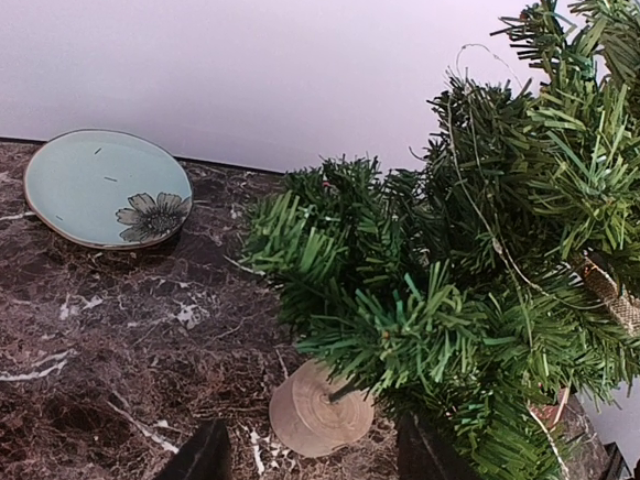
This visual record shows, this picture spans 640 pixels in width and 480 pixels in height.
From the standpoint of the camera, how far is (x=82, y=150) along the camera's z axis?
1.260 feet

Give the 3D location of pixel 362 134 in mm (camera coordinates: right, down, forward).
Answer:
(77, -186, 650)

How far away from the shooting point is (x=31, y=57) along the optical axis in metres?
0.314

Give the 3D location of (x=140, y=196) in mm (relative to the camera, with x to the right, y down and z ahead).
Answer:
(-205, -50, 396)

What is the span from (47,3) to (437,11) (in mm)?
543

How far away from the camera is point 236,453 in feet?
0.887

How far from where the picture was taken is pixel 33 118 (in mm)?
369

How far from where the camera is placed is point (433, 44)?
1.804 feet

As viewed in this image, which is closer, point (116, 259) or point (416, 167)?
point (116, 259)

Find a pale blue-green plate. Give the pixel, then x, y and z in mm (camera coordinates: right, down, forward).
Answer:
[95, 185], at (-252, -61, 369)

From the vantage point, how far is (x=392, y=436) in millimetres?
358

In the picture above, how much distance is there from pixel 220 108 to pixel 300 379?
1.248 feet

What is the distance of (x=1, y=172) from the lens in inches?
12.21

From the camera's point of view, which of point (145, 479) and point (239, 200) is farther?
point (239, 200)

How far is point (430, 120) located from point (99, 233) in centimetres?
60.6

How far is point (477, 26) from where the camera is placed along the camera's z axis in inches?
21.55

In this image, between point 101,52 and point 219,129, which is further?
point 219,129

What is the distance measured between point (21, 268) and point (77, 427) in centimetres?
15.5
